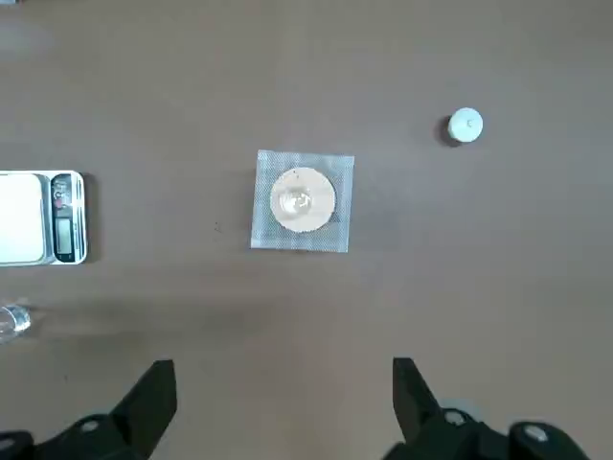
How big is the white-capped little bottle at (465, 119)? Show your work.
Real size ≈ 5.3 cm
Edges: (465, 107), (465, 143)
Size in the image = 143 − 107 = 36 px
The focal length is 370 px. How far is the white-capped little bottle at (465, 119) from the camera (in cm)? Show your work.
Distance from the camera = focal length × real size ÷ size in the image = 370 × 5.3 ÷ 36 = 54.5 cm
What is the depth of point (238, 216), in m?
0.604
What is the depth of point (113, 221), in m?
0.602
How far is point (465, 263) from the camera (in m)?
0.611
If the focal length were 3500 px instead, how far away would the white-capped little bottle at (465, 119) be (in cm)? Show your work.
Distance from the camera = focal length × real size ÷ size in the image = 3500 × 5.3 ÷ 36 = 515.3 cm
